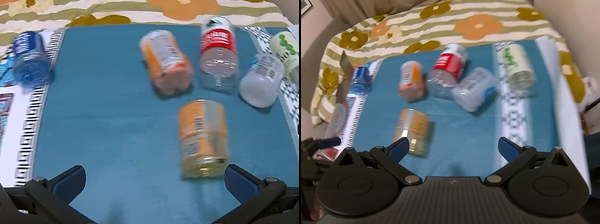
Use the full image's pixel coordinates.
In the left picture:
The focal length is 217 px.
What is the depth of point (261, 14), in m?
0.721
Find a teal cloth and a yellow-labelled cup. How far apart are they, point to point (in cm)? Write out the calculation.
Teal cloth: at (107, 120), depth ~ 29.3 cm
Yellow-labelled cup: at (202, 138), depth ~ 22.3 cm
Offset across the image ~ 11.7 cm
Depth offset = 29.3 - 22.3 = 7.0 cm
Distance = sqrt(offset across the image**2 + depth offset**2) = sqrt(11.7**2 + 7.0**2) = 13.6 cm
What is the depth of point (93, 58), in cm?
34.8
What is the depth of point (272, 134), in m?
0.294
